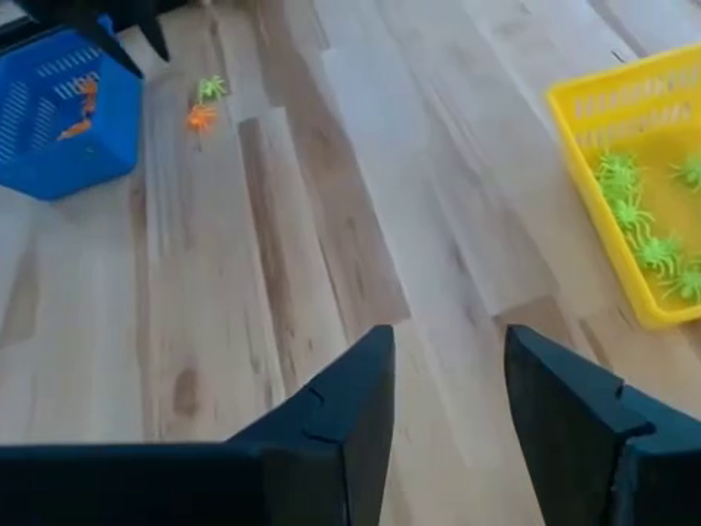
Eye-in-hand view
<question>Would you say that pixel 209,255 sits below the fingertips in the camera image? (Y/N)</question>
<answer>N.</answer>
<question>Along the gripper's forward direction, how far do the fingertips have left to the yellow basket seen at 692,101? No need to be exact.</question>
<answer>9 inches ahead.</answer>
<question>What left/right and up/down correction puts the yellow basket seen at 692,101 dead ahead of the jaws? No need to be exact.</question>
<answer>6 inches right and 2 inches up should do it.</answer>
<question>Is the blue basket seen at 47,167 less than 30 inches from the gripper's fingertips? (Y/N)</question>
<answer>Y</answer>
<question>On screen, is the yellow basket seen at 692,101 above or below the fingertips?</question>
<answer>The yellow basket seen at 692,101 appears above the fingertips in the frame.</answer>
